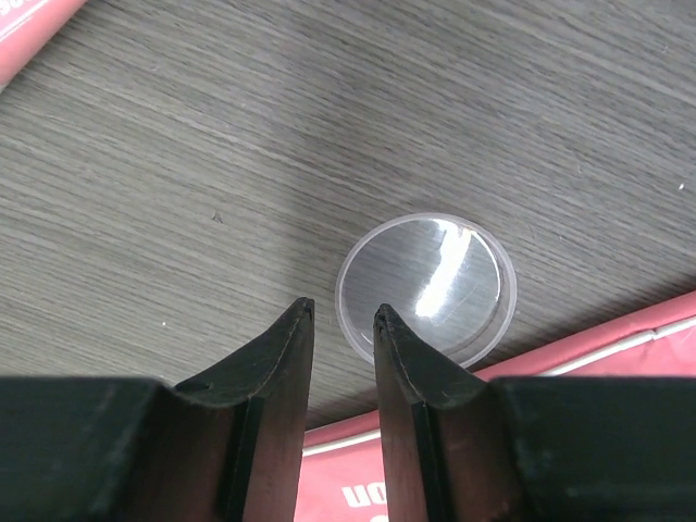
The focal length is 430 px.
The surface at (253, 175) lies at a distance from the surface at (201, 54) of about 42 mm.
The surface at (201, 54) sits 137 mm from the camera.
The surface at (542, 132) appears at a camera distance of 142 mm.
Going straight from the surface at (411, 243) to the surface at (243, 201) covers 63 mm.
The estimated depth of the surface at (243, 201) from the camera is 154 mm.
